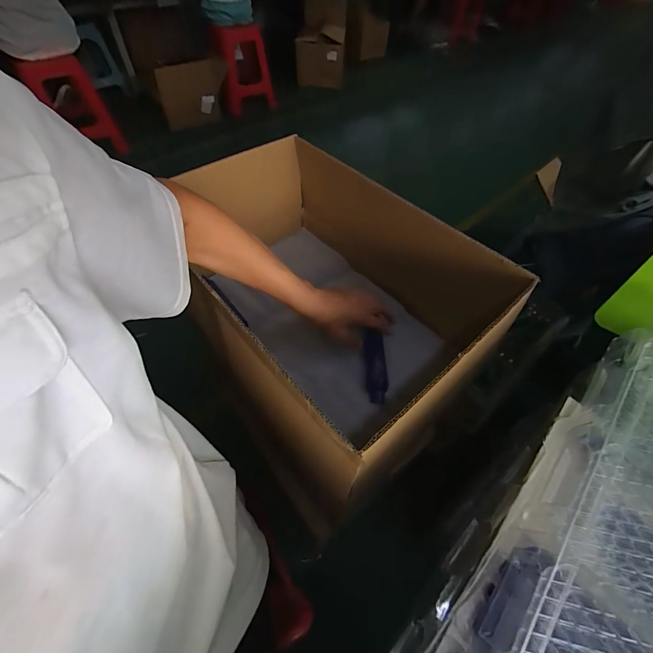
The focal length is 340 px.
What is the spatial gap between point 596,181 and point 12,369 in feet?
3.91

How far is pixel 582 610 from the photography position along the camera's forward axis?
0.24 metres

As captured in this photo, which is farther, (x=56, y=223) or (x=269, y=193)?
(x=269, y=193)

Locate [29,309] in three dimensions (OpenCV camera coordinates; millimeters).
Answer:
(-150, -10, 176)

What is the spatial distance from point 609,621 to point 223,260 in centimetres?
49.4

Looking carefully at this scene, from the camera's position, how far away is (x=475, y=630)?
27.5 centimetres

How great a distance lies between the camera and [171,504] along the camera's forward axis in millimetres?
322

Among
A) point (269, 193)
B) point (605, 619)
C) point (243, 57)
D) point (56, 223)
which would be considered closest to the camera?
point (56, 223)

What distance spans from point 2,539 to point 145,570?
0.12 m

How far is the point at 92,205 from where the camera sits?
0.654ft

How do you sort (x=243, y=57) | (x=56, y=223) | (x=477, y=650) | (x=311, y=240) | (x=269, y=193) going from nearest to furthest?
(x=56, y=223) → (x=477, y=650) → (x=269, y=193) → (x=311, y=240) → (x=243, y=57)

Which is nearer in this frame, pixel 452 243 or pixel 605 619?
pixel 605 619

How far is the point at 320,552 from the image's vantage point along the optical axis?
95.3cm

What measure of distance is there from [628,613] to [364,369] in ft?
1.41

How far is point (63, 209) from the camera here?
0.592ft

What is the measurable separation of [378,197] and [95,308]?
1.626ft

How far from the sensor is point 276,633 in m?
0.76

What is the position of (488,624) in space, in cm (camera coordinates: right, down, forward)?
(12.8, 23.3, 27.5)

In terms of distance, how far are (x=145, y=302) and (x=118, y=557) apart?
20.9cm

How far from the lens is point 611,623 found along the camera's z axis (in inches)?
9.12

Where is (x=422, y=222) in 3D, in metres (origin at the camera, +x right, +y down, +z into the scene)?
(0.160, -0.174, 0.549)

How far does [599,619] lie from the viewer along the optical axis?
233 mm

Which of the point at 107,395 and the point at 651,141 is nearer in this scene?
the point at 107,395
